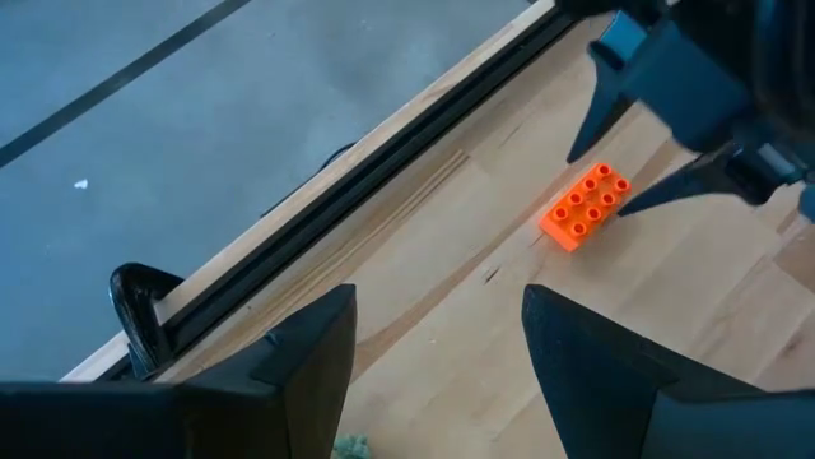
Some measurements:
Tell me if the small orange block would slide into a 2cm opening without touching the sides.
No

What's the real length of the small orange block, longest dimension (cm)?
It's 6.6cm long.

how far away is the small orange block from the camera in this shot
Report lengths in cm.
Maybe 29.5cm.

